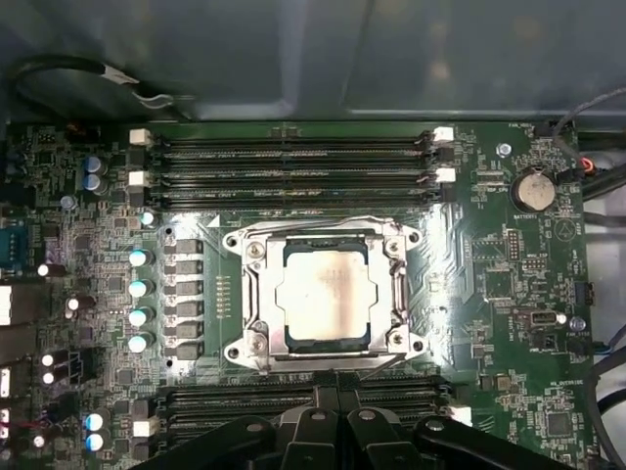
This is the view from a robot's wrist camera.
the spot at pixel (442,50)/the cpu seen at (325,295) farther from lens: The cpu seen at (325,295)
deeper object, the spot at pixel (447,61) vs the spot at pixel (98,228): The spot at pixel (98,228)
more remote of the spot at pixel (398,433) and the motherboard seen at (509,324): The motherboard seen at (509,324)
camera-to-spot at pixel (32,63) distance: 0.140 metres
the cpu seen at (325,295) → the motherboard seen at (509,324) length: 0.101 metres
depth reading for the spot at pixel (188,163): 0.199 metres
